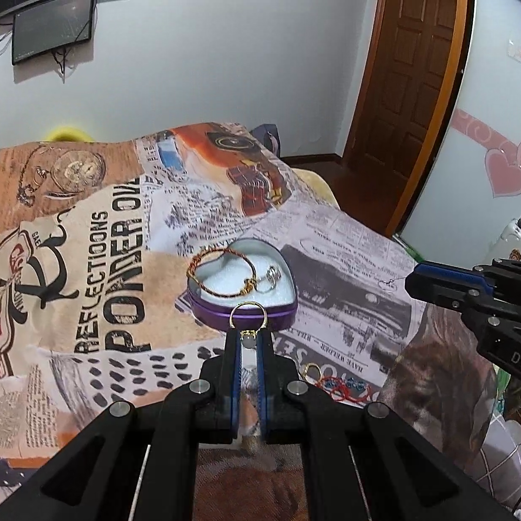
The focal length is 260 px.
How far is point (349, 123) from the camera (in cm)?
180.6
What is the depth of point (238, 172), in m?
0.54
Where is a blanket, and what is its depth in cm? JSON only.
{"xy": [102, 261], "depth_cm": 26.0}
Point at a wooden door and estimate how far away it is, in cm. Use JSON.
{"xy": [406, 96], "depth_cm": 126.8}
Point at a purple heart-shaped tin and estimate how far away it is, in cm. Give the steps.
Location: (245, 314)
Opposite edges: (187, 285), (295, 284)
Apparent span = √((295 - 187)² + (285 - 284)²) = 108 px
Real span ≈ 9.7 cm
Distance from the camera = focal length · real span / apparent span = 260 · 9.7 / 108 = 23.4 cm
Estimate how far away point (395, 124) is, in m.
1.45
